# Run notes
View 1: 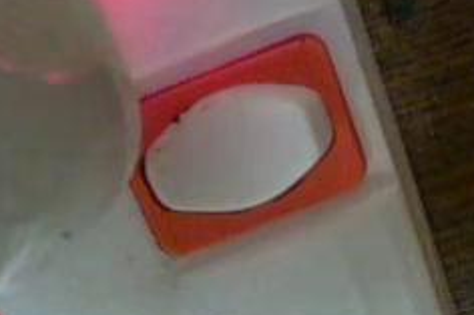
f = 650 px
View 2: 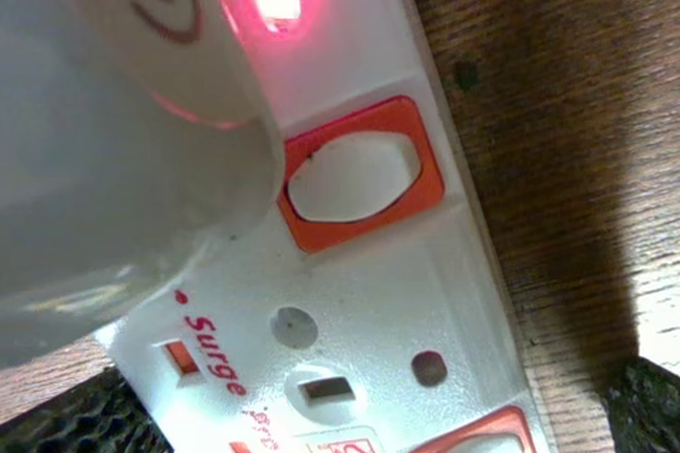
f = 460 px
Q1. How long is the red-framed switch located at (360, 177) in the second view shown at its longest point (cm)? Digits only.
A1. 2.2

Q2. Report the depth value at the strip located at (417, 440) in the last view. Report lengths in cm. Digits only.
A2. 7.6

